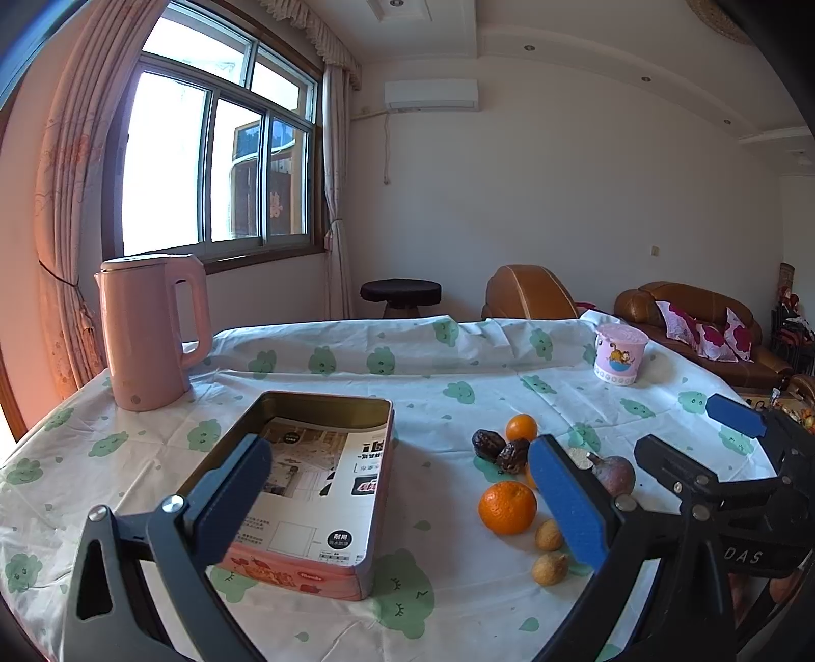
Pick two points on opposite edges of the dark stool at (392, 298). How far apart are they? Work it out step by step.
Real size: about 55.7 cm
Endpoints: (362, 298), (440, 298)
Size in the image = 440 - 362 = 78 px
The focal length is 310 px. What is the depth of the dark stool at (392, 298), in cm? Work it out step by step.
Distance = focal length * real size / size in the image = 310 * 55.7 / 78 = 221.4 cm
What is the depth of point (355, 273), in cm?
267.3
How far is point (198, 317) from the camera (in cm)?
38.8
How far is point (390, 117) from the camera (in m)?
2.182
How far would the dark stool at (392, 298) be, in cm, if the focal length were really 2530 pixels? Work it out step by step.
Distance = focal length * real size / size in the image = 2530 * 55.7 / 78 = 1806.7 cm
